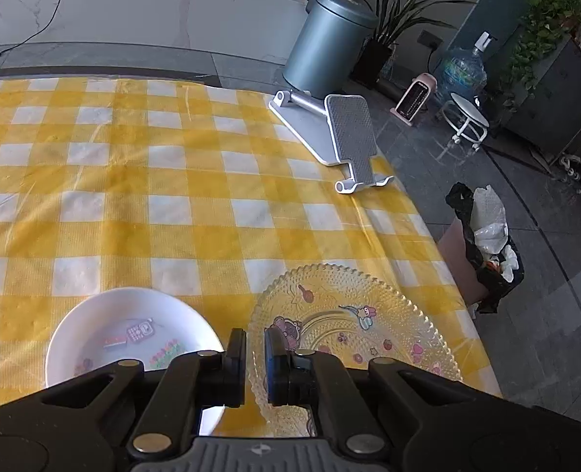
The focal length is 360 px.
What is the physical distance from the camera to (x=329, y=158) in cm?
34.2

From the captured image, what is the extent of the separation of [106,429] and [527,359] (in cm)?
124.6

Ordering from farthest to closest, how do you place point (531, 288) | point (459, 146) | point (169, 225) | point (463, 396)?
1. point (459, 146)
2. point (531, 288)
3. point (169, 225)
4. point (463, 396)

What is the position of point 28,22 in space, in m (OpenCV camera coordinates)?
(-0.876, -0.759, 0.843)

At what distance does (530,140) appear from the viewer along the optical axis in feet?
7.411

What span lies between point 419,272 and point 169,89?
0.298 metres

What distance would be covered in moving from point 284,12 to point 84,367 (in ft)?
4.573

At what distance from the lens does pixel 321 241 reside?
0.925 feet

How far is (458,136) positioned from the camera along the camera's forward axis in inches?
64.29

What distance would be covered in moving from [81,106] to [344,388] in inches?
12.43

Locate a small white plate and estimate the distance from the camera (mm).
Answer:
(127, 335), 177 mm

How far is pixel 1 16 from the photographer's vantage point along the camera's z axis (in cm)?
76.8

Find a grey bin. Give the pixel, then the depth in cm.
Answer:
(327, 43), 115.1 cm

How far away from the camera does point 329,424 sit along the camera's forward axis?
2.62 inches

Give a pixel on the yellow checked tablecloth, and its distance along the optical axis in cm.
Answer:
(112, 198), 22.9 cm

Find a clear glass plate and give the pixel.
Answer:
(356, 320)

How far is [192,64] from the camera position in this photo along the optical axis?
3.770 feet

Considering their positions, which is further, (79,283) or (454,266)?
(454,266)

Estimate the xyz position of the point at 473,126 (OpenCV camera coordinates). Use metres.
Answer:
(0.965, -0.576, 1.679)

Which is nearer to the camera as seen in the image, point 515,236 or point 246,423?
point 246,423

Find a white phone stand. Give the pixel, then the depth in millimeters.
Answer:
(344, 140), 325 millimeters

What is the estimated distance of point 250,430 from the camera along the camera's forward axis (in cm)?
17.6
